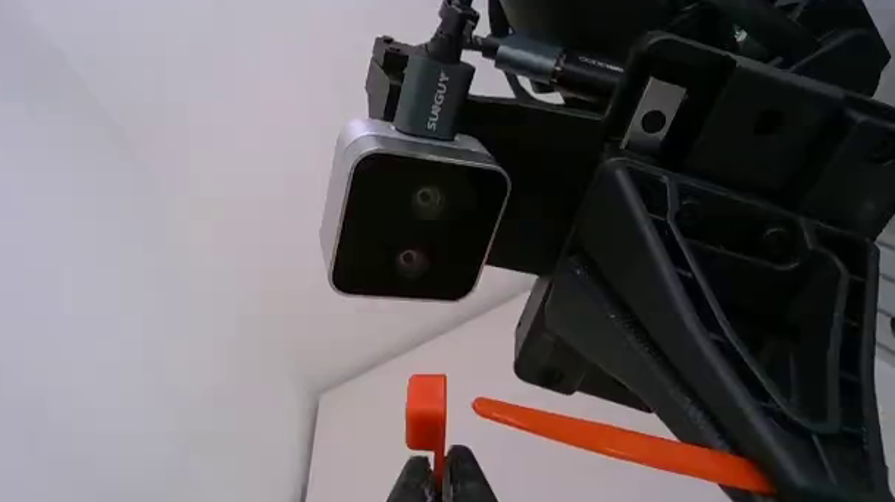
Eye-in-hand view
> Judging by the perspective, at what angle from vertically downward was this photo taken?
69°
